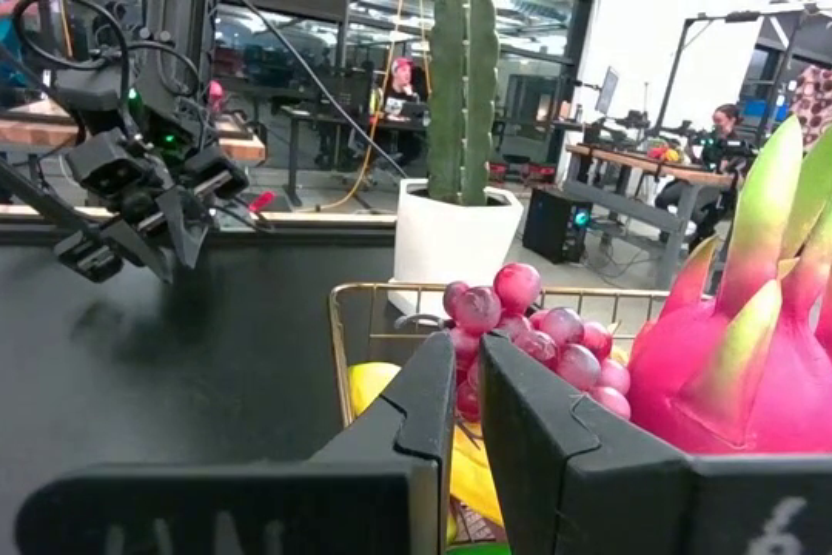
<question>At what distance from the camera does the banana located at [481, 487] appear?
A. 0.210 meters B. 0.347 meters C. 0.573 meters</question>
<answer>A</answer>
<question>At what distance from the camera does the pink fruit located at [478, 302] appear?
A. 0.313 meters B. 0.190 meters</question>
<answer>B</answer>
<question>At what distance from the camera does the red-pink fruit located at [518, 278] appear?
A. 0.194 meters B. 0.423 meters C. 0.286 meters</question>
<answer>A</answer>
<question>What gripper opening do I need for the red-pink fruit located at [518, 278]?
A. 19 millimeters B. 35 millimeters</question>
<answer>A</answer>
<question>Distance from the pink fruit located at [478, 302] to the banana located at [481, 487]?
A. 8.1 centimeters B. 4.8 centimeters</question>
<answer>A</answer>
